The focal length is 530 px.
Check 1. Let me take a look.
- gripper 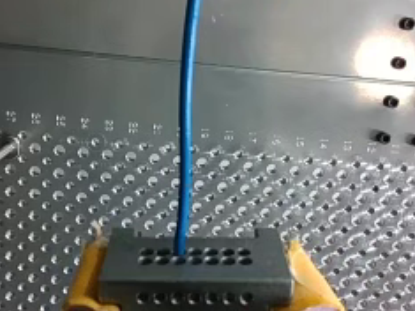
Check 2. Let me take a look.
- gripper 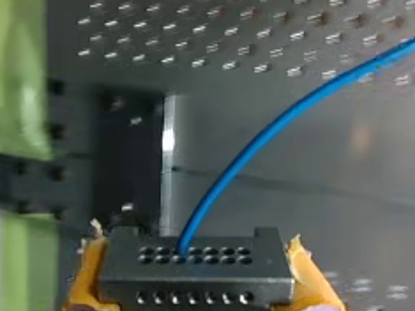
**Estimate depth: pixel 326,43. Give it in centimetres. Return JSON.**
{"result_cm": 31.1}

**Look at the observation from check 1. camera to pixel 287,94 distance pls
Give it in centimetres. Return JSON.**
{"result_cm": 43.8}

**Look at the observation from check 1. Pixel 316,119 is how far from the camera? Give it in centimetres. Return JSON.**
{"result_cm": 44.4}

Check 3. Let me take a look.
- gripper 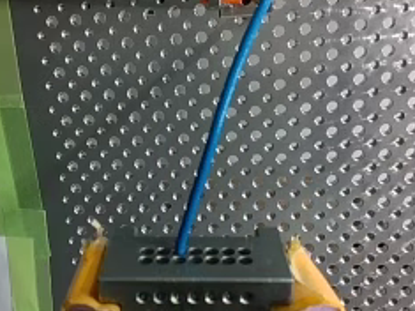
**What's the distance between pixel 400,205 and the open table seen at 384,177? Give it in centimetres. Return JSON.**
{"result_cm": 2.7}

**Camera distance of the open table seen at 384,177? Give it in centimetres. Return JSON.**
{"result_cm": 43.8}

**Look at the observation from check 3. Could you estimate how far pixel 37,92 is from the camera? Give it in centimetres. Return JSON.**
{"result_cm": 44.7}

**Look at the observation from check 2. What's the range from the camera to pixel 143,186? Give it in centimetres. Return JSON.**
{"result_cm": 35.3}

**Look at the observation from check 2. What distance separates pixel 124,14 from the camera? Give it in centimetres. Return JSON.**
{"result_cm": 34.3}

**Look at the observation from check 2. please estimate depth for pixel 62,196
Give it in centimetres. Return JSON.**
{"result_cm": 37.7}

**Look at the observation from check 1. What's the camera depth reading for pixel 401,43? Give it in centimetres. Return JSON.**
{"result_cm": 43.2}

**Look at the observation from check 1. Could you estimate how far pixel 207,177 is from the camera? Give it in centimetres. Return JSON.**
{"result_cm": 45.3}

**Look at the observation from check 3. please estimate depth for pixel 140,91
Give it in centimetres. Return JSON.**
{"result_cm": 43.8}

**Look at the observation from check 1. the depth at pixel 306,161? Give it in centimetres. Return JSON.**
{"result_cm": 45.5}

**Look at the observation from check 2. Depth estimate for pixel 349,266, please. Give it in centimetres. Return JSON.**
{"result_cm": 32.6}

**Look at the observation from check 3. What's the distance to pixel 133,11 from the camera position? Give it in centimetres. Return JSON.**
{"result_cm": 42.4}

